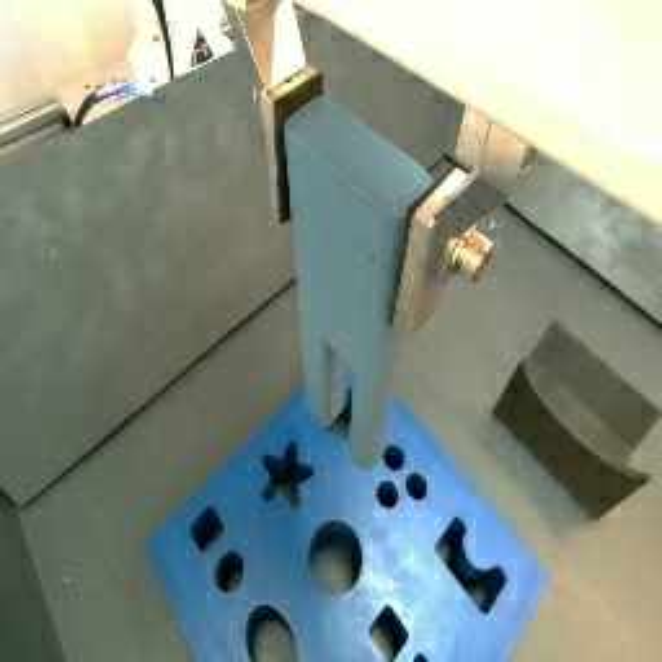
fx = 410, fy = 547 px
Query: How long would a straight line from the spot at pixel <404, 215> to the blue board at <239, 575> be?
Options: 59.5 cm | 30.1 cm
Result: 30.1 cm
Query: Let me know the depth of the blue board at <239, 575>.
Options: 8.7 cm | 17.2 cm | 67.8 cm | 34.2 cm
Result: 34.2 cm
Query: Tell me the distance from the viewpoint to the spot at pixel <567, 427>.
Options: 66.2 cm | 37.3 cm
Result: 37.3 cm
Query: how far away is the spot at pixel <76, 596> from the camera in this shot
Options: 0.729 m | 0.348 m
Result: 0.348 m
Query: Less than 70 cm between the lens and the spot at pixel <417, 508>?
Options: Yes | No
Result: Yes
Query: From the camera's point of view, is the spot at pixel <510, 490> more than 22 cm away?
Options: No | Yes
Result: Yes
